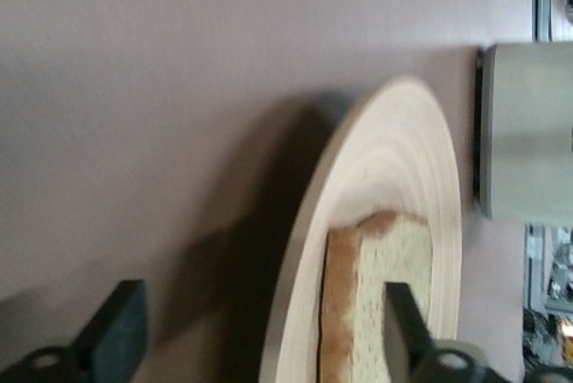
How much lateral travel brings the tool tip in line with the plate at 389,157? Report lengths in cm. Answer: right: 6.6 cm
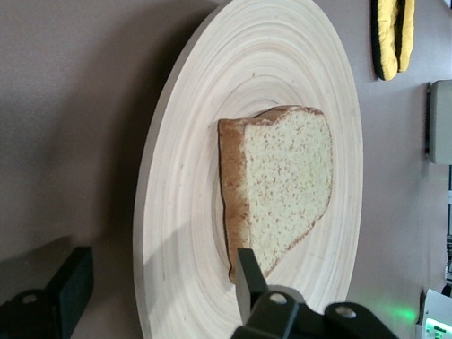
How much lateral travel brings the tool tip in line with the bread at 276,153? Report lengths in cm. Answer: right: 7.7 cm
